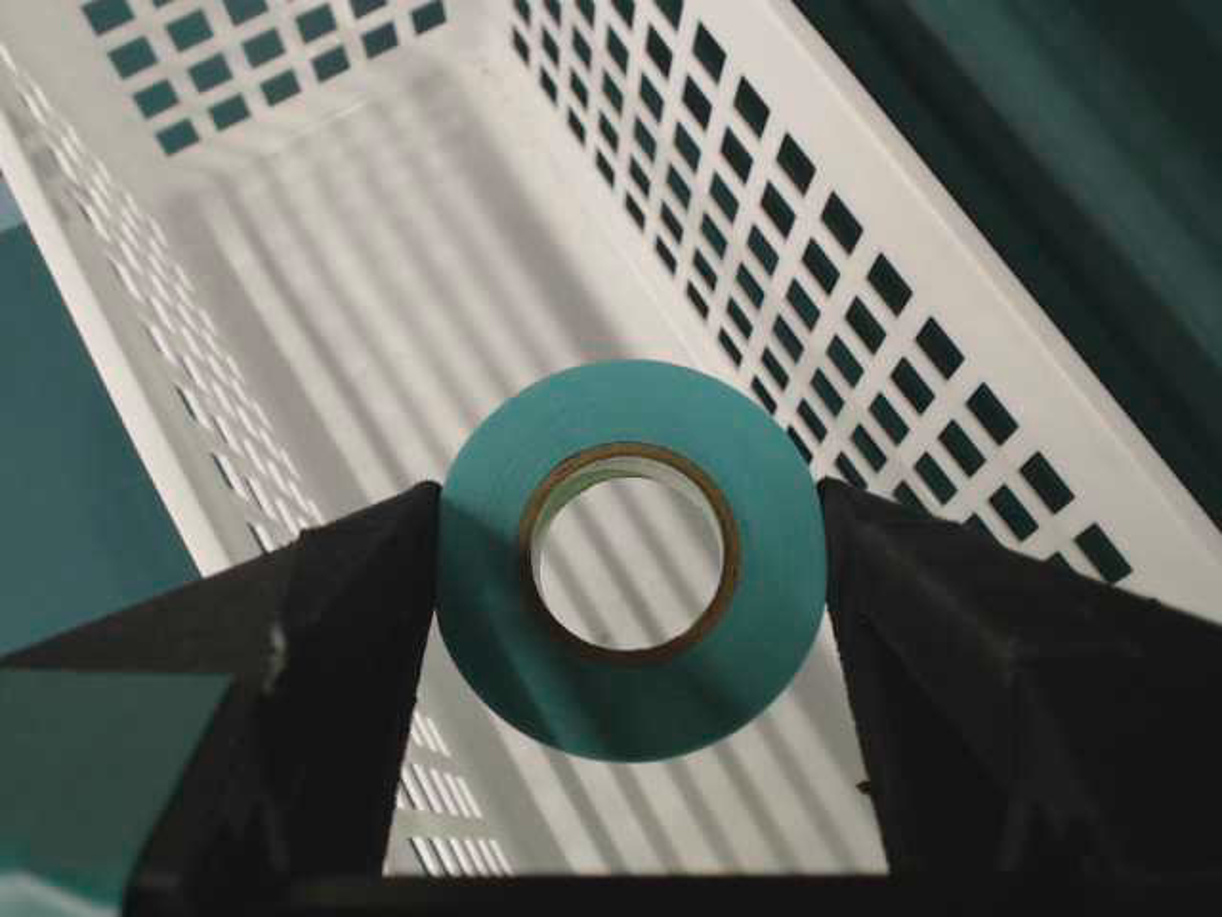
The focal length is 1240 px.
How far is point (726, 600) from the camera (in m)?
0.15
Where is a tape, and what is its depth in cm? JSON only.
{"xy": [634, 419], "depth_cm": 15.5}
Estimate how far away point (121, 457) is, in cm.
33.2
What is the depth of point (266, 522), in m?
0.23
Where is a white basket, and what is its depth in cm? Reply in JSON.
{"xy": [493, 195], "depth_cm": 35.5}
